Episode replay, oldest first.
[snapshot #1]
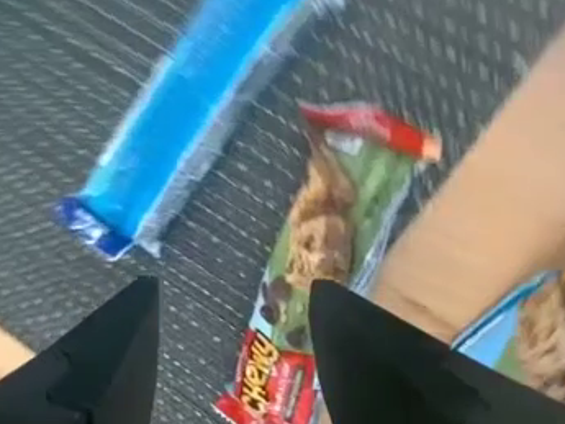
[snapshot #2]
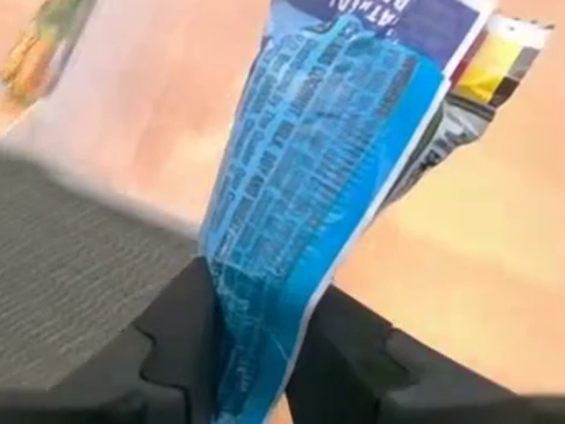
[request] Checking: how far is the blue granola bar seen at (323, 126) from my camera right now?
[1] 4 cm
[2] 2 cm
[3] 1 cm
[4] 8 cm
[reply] [4]
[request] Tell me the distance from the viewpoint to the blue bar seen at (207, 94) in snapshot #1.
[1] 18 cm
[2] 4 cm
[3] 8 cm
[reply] [1]
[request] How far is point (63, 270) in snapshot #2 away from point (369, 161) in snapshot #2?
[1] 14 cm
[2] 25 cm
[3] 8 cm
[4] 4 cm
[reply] [2]
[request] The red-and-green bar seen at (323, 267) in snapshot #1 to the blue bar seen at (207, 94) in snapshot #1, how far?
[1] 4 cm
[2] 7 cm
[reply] [2]
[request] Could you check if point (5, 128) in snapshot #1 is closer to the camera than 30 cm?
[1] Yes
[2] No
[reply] [1]
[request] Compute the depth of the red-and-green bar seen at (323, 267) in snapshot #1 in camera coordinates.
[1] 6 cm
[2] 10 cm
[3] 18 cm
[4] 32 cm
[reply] [3]
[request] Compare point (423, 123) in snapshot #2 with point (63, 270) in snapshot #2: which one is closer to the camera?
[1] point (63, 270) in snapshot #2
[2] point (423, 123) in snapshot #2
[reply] [2]
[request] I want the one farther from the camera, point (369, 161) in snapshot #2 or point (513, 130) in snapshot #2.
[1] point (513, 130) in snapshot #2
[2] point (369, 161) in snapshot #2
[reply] [1]
